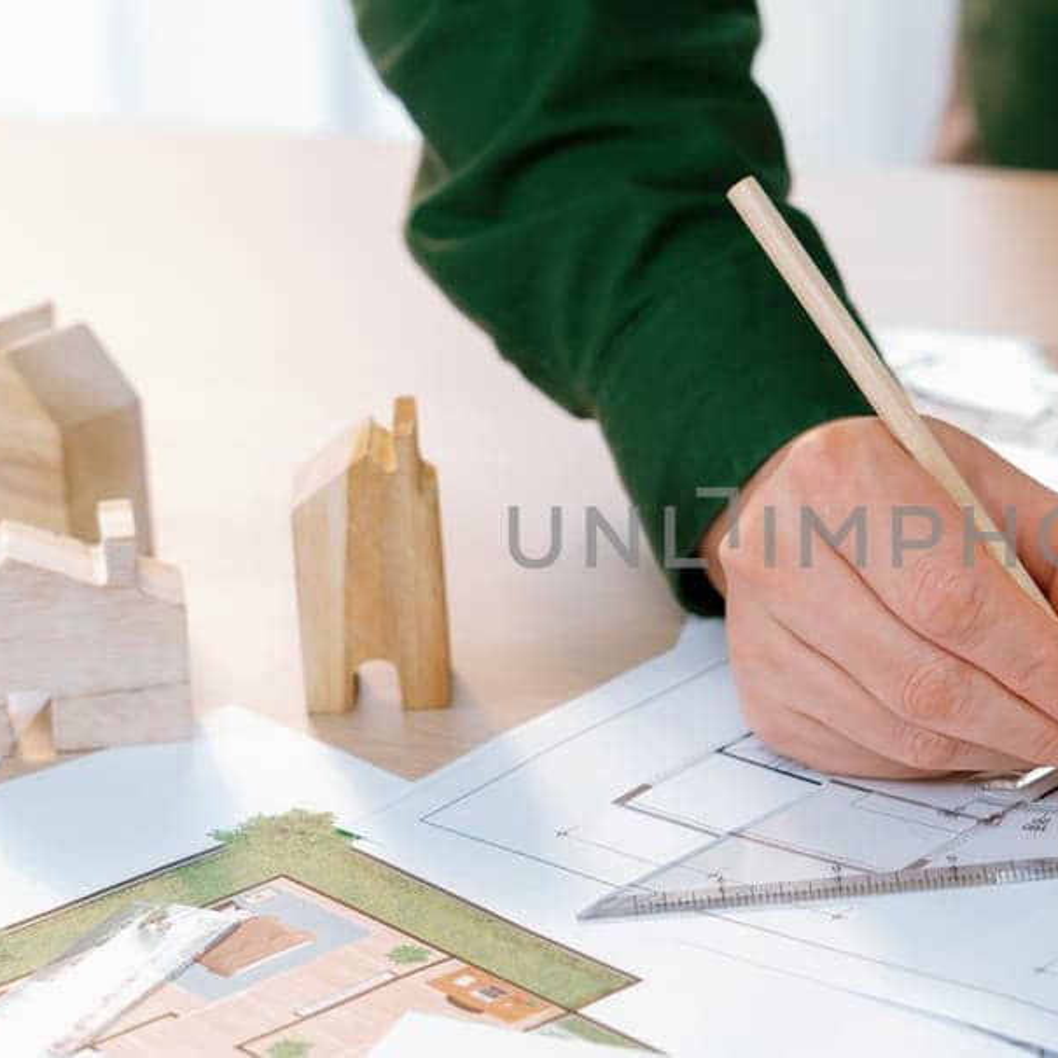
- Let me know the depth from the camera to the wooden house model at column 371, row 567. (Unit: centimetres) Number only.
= 94
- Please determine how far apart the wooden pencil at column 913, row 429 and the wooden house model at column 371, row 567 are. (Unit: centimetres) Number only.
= 15
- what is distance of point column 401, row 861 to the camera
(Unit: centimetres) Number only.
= 87
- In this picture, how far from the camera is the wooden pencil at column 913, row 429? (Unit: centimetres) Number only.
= 90
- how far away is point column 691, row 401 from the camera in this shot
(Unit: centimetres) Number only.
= 97
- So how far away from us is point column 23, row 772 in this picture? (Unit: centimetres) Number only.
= 91
